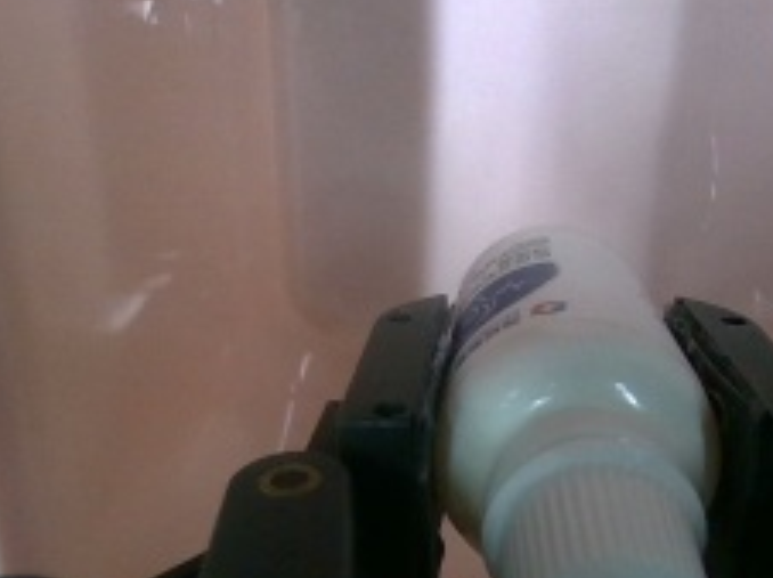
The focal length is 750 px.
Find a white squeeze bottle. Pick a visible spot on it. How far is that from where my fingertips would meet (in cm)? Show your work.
Where the fingertips would meet: at (543, 371), depth ≈ 11.2 cm
White squeeze bottle: at (579, 439), depth ≈ 7.1 cm
Forward = object depth − fingertip depth = 7.1 − 11.2 = -4.1 cm
Right of the fingertips ≈ 0.0 cm
Down from the fingertips ≈ 0.4 cm
Straight-line distance = √(forward² + right² + down²) = √((-4.1)² + 0.0² + 0.4²) = 4.1 cm
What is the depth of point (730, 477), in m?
0.08
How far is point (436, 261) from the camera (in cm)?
19.6
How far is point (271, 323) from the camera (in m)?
0.20
